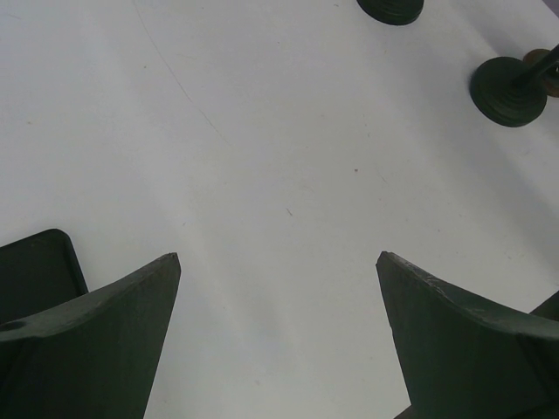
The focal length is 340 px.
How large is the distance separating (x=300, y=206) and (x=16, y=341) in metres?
0.35

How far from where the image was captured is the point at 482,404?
0.229 feet

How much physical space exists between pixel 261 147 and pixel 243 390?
0.27 m

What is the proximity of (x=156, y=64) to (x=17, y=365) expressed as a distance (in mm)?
454

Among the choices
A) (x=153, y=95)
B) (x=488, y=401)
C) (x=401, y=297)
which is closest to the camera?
(x=488, y=401)

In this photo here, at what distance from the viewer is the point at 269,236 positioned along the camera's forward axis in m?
0.39

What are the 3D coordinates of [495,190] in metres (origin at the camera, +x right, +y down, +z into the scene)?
(0.287, -0.029, 0.456)

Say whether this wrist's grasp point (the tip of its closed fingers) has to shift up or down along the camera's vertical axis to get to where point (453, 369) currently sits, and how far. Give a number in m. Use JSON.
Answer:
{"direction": "down", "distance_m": 0.020}

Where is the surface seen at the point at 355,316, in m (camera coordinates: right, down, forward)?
(0.079, 0.113, 0.369)

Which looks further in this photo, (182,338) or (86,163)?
(86,163)

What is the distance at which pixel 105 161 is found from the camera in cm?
38.6

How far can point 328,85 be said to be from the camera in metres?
0.47

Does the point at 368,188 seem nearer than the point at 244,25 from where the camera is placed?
Yes

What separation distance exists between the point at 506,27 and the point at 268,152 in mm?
489

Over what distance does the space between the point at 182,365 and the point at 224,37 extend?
42.0 cm

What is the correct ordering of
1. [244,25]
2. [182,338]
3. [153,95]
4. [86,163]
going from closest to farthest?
[182,338] < [86,163] < [153,95] < [244,25]

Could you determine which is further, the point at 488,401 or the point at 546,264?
the point at 546,264

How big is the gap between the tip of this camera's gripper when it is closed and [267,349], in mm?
230

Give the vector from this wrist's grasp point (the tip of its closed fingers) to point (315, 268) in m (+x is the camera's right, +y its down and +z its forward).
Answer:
(0.039, 0.045, 0.231)

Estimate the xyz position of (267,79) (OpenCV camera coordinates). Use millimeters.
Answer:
(-20, -179, 460)

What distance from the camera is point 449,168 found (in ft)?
1.50

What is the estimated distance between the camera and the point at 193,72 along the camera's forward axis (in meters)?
0.45

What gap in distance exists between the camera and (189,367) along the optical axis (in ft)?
1.08

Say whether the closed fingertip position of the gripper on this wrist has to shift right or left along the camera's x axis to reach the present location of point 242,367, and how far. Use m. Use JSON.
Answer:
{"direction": "left", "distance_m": 0.038}

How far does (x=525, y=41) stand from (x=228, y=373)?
68.5 cm

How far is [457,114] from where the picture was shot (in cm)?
49.1

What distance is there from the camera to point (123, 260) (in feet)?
1.16
